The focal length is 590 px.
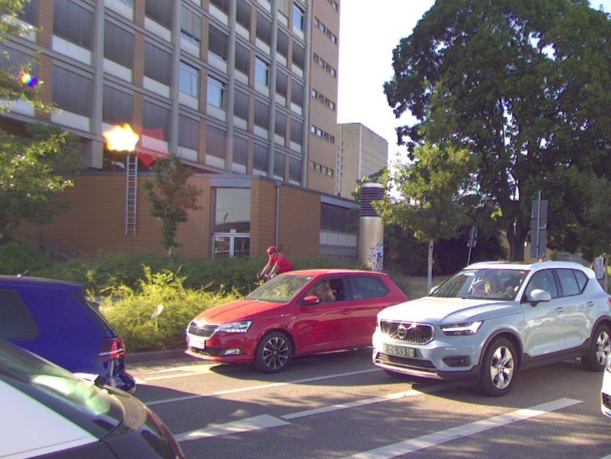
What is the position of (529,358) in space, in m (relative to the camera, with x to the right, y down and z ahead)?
(2.87, 1.58, 7.18)

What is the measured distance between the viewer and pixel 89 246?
30.6 metres

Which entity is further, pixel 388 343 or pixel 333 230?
pixel 333 230

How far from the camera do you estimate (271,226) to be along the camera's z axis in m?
28.7

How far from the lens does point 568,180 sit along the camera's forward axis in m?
30.5

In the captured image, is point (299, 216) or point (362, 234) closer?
point (362, 234)

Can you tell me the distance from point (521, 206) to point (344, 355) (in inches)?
1063

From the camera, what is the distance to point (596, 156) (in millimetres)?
30878

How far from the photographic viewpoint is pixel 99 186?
30616mm

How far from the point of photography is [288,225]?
99.1 ft

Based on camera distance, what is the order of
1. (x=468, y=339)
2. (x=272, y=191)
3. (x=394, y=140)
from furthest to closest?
(x=272, y=191) > (x=394, y=140) > (x=468, y=339)

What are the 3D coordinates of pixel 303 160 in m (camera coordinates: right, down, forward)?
(-0.01, -6.55, 59.65)

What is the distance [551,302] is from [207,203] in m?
22.6

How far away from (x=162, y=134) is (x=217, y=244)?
14.0 m

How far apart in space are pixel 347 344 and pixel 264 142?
146ft

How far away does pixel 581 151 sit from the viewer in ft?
104

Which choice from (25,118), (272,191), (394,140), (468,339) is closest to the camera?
(468,339)

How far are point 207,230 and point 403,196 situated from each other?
15.0 metres

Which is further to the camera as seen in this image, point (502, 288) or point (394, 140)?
point (394, 140)

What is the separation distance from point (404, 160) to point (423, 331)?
8.93 meters

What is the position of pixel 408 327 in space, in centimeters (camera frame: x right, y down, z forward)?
(126, 114, 701)

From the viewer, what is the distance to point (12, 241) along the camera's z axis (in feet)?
85.5

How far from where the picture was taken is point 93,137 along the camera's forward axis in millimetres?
34857
